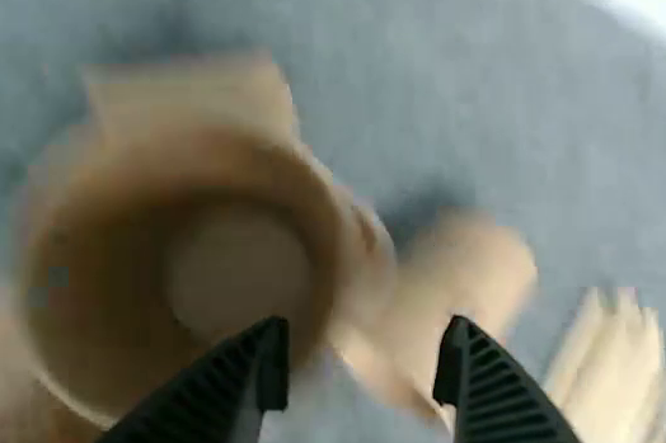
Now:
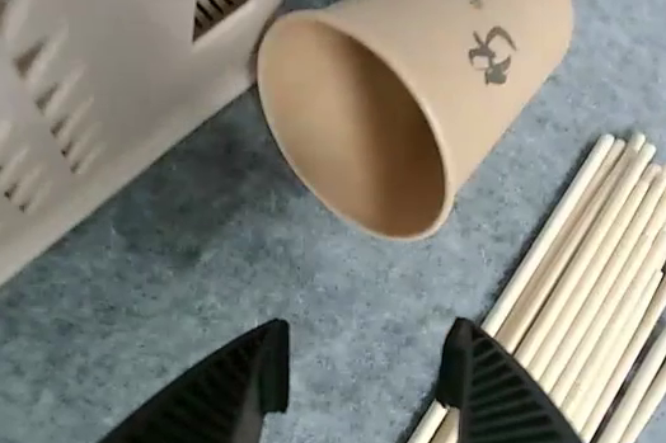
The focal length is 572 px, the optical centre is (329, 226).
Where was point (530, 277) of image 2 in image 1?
hidden
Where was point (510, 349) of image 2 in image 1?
out of view
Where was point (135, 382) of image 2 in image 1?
out of view
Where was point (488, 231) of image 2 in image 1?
hidden
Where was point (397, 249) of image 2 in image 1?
[437, 432]
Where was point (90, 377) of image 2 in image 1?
out of view
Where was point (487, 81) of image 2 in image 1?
hidden
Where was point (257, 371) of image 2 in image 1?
on the gripper
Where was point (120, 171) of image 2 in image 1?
hidden
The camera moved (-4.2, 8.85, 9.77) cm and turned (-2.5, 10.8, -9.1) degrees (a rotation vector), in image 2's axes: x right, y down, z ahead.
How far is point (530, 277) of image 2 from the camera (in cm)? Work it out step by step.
In image 1: hidden, so can't triangulate
Depth by eye ≈ 22.1 cm
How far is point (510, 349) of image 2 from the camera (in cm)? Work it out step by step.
In image 1: out of view, so can't triangulate
Depth by eye ≈ 21.2 cm
